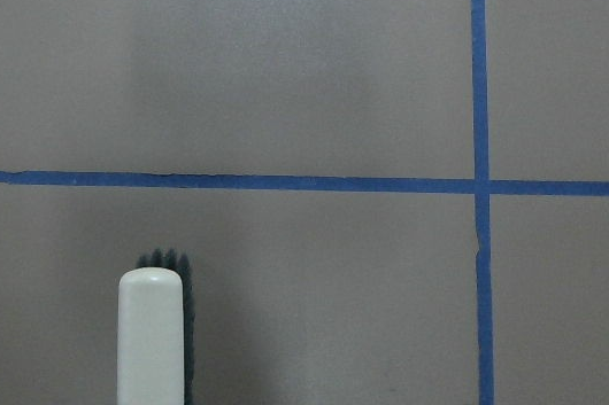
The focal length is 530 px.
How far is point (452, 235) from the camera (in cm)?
36.8
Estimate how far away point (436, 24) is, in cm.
38.4
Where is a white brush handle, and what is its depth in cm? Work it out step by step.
Location: (152, 308)
Endpoints: (118, 336), (183, 336)
Apparent size = 183 - 118 = 65 px
Real size ≈ 3.8 cm
Depth = focal length × real size / apparent size = 530 × 3.8 / 65 = 31.0 cm
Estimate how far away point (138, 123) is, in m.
0.386
